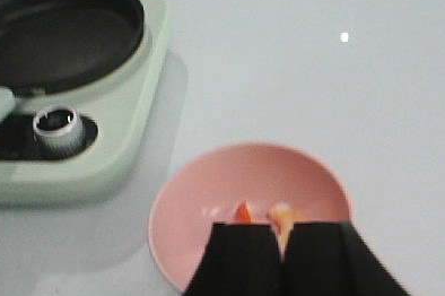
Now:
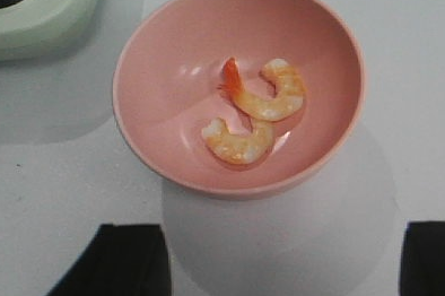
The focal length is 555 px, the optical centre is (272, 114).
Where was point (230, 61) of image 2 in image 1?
[243, 204]
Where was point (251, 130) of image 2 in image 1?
hidden
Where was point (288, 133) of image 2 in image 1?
hidden
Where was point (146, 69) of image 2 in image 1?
[174, 209]
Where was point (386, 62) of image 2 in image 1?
[371, 210]
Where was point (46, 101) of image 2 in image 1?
[85, 238]
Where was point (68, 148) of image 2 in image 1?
[100, 279]
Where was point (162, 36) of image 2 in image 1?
[188, 184]
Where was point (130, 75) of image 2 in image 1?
[161, 213]
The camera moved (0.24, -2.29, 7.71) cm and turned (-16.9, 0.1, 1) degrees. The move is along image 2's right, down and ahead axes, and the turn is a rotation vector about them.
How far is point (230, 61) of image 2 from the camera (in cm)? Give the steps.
In image 1: (243, 204)
Lens distortion: small
Without the rotation = (243, 204) rotated by (16.9, -0.1, -1) degrees = (242, 40)
Parallax in y = 40 − 61 = -21 px
Pixels from centre = 40 − 114 = -74 px
Depth = (focal length × move down − pixels from centre × move ahead) ÷ parallax = (555 × (-2.29) − (-74) × 7.71) ÷ (-21) = (-1270.95 − (-570.54)) ÷ (-21) = -700.41 ÷ (-21) = 33.4 cm
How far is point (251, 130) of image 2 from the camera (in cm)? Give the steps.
In image 1: hidden, so can't triangulate
Depth by eye ≈ 33.4 cm
